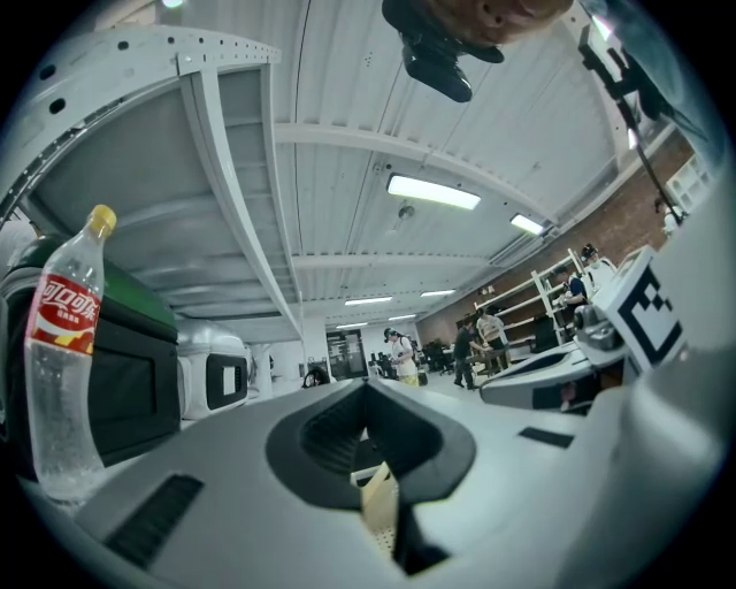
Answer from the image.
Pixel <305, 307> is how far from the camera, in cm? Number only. 455.8
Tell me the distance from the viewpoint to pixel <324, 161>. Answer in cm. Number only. 141.6
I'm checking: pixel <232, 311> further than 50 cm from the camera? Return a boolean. True
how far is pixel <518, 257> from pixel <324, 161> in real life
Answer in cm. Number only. 490.0
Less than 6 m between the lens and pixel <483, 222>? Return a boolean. True
